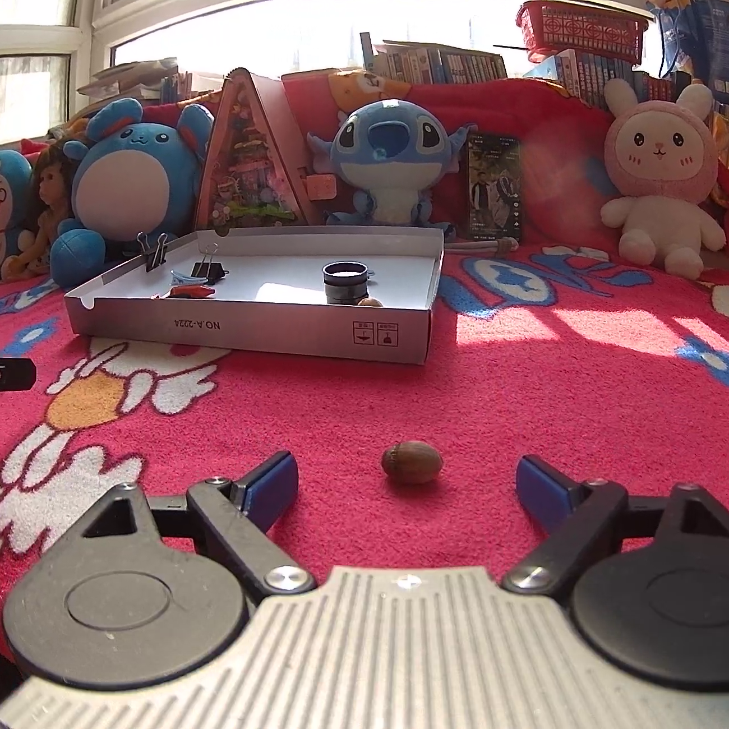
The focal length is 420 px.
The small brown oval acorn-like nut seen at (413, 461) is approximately 2.5 centimeters in width.
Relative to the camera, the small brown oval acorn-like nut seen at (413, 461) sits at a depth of 15.8 centimeters.
